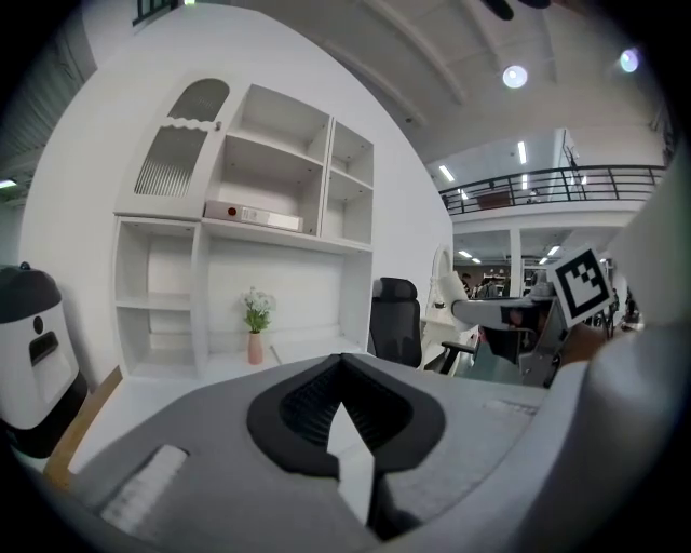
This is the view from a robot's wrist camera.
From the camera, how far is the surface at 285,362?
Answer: Looks like 59.9 cm.
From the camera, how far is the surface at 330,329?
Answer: Looks like 92.9 cm.
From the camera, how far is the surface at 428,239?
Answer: Looks like 166.4 cm.
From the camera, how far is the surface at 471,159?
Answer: Looks like 360.1 cm.
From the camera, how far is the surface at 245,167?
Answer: Looks like 58.9 cm.
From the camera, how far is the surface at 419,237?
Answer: Looks like 153.3 cm.
